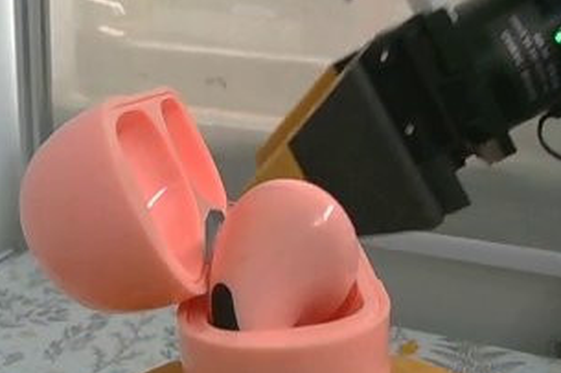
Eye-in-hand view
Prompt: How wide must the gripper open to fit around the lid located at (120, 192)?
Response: 0.020 m

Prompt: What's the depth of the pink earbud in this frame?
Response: 0.069 m

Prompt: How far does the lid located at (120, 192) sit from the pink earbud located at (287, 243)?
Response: 0.017 m

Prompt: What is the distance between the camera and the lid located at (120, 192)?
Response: 0.063 m

